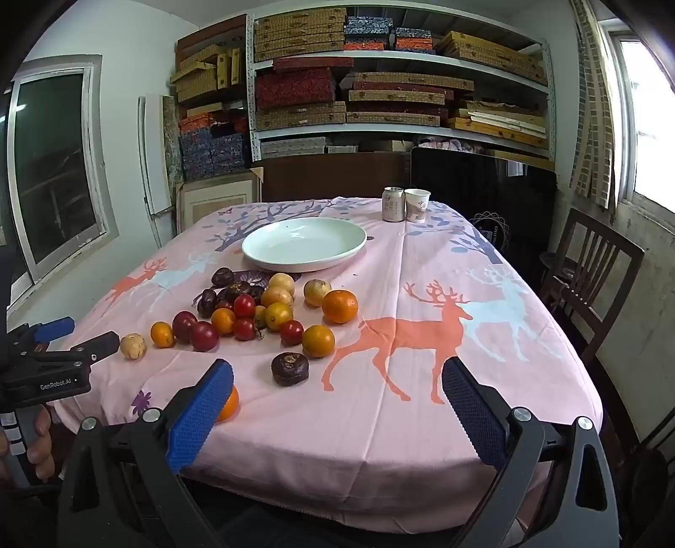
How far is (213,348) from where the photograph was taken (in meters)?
0.305

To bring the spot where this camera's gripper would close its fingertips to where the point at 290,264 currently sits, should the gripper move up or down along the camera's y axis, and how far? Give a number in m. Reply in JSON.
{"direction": "up", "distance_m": 0.074}

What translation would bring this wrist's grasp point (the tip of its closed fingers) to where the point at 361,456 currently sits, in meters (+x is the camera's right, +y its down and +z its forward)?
(0.017, 0.100, 0.048)

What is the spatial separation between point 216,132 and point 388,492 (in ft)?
6.538

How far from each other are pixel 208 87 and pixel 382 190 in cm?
137.1

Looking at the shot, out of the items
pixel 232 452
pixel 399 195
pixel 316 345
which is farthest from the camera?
pixel 399 195

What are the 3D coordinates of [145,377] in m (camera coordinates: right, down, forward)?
(-0.237, 0.110, 0.238)

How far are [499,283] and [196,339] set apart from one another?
0.474 m

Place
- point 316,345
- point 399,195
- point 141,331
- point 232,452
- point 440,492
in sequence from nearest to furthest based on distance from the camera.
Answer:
point 440,492
point 232,452
point 316,345
point 141,331
point 399,195

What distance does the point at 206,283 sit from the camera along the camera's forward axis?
449mm

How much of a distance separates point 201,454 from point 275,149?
5.217ft

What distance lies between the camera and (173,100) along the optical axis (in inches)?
46.27

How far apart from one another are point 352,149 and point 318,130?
223mm

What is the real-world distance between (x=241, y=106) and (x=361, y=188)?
128.9 centimetres

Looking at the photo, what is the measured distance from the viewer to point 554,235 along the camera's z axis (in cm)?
121.9

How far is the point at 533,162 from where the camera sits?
1.113 m

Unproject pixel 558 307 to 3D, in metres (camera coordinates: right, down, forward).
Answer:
(0.856, 0.078, 0.745)

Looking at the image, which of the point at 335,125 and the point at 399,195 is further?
the point at 335,125

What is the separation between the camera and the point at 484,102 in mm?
1135

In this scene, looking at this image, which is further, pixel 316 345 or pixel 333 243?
pixel 333 243

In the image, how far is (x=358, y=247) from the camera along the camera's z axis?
1.531ft

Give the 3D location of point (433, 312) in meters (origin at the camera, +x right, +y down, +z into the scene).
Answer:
(0.133, 0.035, 0.351)

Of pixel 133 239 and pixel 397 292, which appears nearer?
pixel 397 292

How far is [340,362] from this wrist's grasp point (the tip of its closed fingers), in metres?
0.158

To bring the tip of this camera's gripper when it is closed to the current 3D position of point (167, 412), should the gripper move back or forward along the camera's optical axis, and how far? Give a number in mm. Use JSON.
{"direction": "back", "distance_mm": 65}

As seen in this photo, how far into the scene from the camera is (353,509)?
0.602 feet

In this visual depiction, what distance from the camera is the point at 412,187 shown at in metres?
1.287
